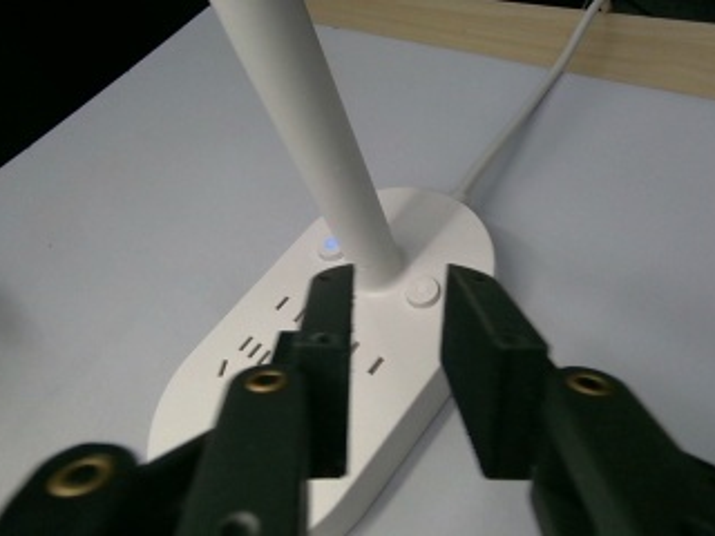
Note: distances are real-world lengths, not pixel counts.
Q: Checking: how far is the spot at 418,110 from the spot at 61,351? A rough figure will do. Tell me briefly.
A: About 0.27 metres apart.
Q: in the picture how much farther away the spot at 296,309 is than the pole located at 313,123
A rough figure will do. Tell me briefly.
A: Looks like 0.07 metres.
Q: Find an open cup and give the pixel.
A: I can't answer that: there isn't an open cup in the photo.
